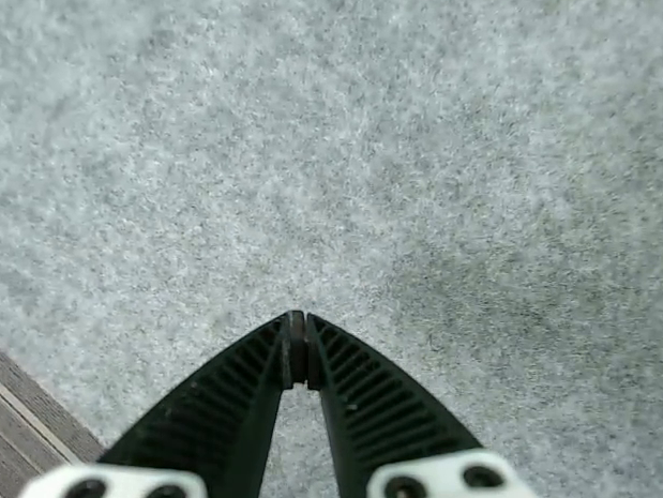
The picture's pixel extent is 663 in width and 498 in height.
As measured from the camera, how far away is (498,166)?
16.2 centimetres

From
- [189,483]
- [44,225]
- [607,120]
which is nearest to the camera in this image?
[189,483]

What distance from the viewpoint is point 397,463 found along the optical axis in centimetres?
8.1

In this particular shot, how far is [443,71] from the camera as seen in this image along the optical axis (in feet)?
0.513

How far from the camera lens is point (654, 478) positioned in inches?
7.21

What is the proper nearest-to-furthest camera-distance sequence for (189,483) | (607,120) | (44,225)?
(189,483)
(607,120)
(44,225)

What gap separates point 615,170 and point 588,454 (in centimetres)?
10.5

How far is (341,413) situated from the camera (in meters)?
0.094

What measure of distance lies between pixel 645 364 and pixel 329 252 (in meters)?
0.118

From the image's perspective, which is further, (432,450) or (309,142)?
(309,142)

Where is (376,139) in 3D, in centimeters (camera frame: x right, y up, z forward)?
(1.5, 3.7, 16.4)

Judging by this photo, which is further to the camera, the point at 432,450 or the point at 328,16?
the point at 328,16

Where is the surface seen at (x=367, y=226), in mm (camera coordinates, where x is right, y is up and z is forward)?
(13, 8, 171)

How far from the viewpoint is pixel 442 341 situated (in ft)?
0.587

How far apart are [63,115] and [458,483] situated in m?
0.171

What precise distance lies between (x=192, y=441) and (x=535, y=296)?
0.130 meters

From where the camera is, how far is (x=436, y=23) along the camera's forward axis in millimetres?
153

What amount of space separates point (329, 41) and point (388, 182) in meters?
0.050

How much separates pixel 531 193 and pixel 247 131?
98mm

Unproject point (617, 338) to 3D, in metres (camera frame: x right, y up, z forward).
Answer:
(0.099, -0.031, 0.172)

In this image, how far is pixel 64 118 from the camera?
17.1 cm

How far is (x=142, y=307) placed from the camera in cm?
18.7

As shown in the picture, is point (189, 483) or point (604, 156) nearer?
point (189, 483)
